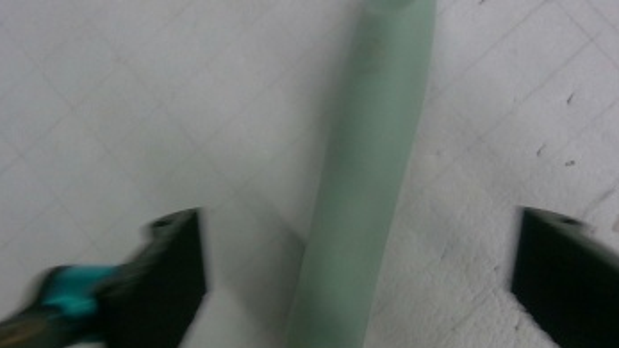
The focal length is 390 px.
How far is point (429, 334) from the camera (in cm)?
12.4
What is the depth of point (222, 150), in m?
0.127
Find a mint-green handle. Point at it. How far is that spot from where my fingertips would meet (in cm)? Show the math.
Where the fingertips would meet: at (347, 236), depth ~ 11.2 cm
Mint-green handle: at (387, 74), depth ~ 10.2 cm
Ahead = object depth - fingertip depth = 10.2 - 11.2 = -1.0 cm
Right of the fingertips ~ 1.0 cm
Down from the fingertips ~ -4.3 cm
Total distance = sqrt(ahead**2 + right**2 + down**2) = sqrt((-1.0)**2 + 1.0**2 + (-4.3)**2) = 4.5 cm
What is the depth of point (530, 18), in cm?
12.3
